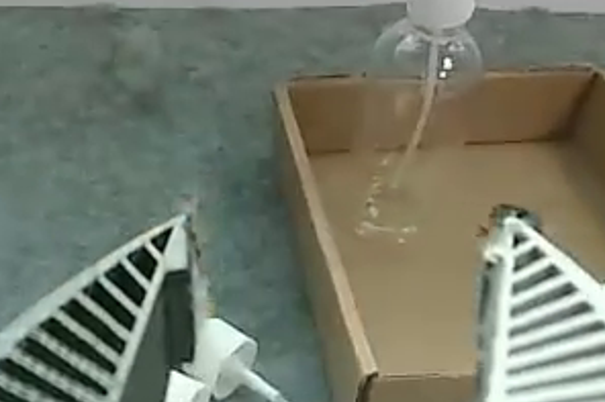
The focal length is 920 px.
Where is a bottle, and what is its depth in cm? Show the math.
Position in the image: (424, 54)
Endpoints: (373, 54), (470, 87)
Span in the image = sqrt((470 - 373)^2 + (87 - 54)^2) = 102 px
Actual span: about 3.8 cm
Distance = focal length * actual span / span in the image = 920 * 3.8 / 102 = 34.3 cm
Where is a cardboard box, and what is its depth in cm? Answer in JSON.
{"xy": [561, 143], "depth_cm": 42.9}
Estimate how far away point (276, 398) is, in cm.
31.6
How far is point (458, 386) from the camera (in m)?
0.286
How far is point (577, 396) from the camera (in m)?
0.091
